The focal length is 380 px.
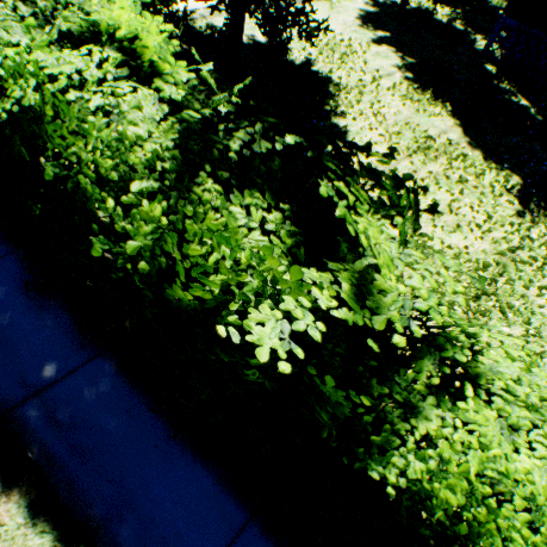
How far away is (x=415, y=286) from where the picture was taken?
6.73 ft

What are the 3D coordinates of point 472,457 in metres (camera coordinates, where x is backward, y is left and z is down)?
(-1.95, -1.05, 0.97)

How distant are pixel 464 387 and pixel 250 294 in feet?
4.38

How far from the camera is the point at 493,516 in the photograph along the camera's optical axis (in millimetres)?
1918

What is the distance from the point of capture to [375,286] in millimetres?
2056

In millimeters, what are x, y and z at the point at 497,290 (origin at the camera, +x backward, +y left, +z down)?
(-5987, -3415, 292)

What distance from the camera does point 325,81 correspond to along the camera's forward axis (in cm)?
961

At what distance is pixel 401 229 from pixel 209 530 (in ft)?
9.39

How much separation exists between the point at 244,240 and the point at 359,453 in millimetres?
1319

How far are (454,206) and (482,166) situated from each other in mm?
1916

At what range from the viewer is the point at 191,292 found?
208cm

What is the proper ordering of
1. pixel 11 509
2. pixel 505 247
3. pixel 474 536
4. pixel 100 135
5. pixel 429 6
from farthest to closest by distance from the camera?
pixel 429 6
pixel 505 247
pixel 11 509
pixel 100 135
pixel 474 536

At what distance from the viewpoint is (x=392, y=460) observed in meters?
1.93

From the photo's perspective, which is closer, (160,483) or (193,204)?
(193,204)

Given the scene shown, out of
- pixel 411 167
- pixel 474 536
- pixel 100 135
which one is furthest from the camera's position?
pixel 411 167

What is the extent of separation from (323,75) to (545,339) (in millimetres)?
7689

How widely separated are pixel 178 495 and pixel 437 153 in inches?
324

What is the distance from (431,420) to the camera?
2.14m

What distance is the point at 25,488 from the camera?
2921 millimetres

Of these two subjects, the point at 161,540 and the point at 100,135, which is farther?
the point at 161,540

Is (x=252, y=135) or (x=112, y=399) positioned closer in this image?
(x=252, y=135)

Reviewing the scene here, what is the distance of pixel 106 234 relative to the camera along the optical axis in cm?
268

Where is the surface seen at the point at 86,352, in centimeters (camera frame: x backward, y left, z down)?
(-384, 196, 83)
